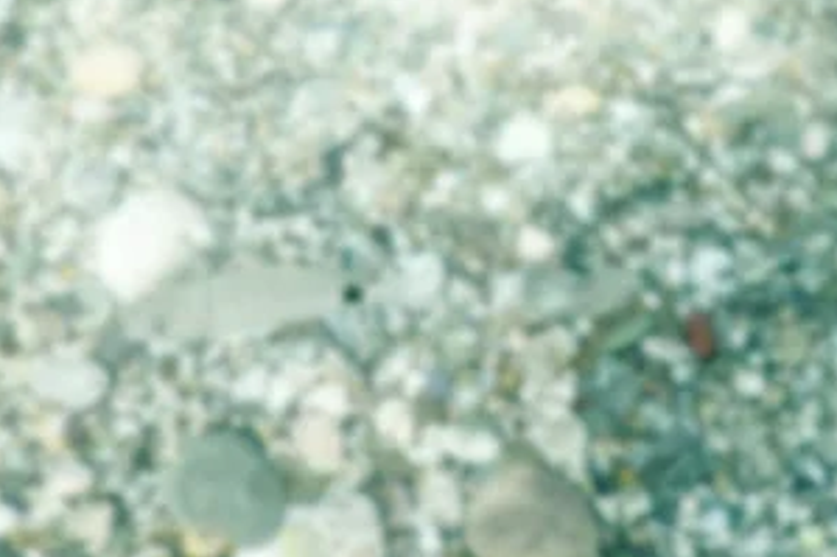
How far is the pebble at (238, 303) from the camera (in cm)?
39.4
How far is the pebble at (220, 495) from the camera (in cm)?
37.8
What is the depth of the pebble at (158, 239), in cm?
40.0
